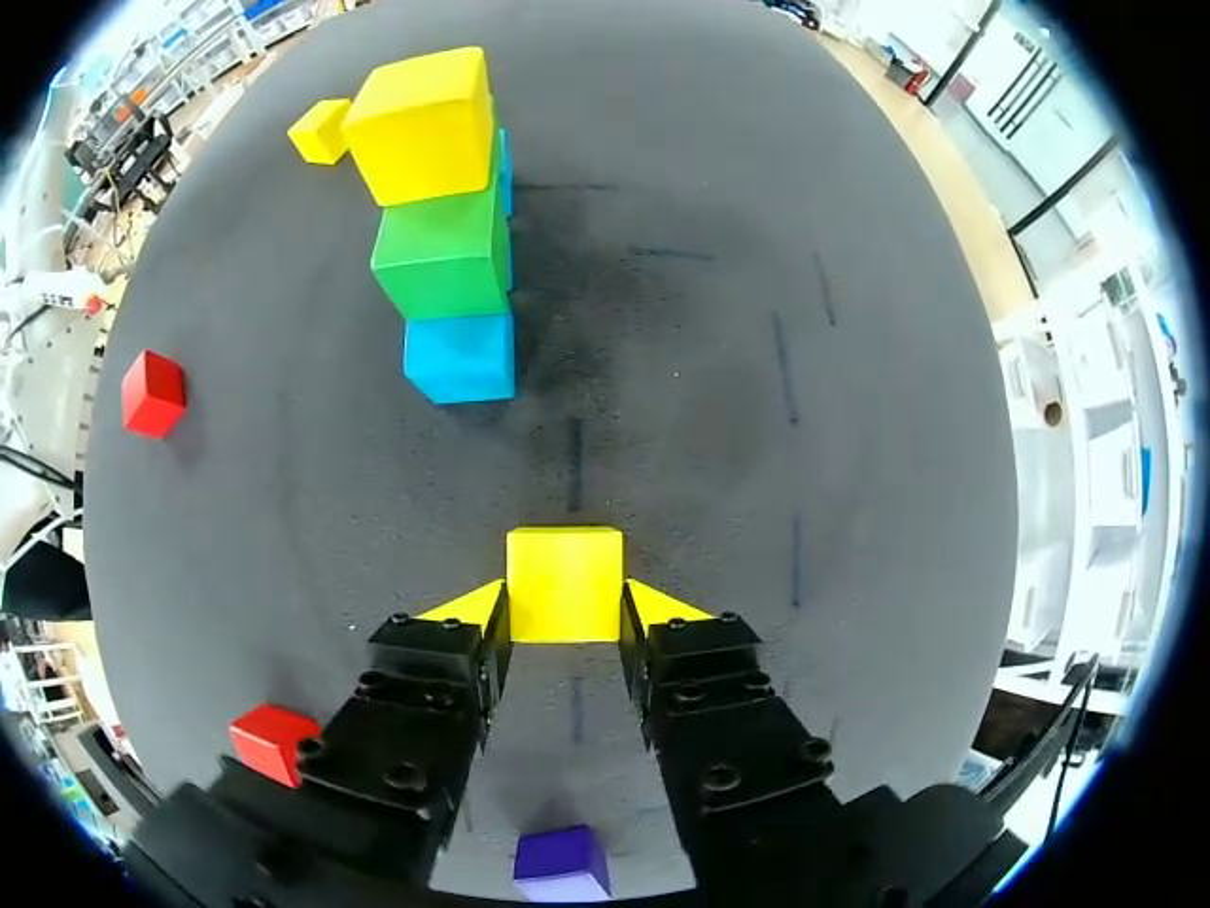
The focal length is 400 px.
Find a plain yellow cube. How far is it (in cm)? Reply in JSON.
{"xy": [564, 568], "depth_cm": 9.6}
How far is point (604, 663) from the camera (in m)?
0.121
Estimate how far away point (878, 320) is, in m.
0.148
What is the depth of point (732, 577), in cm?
12.7
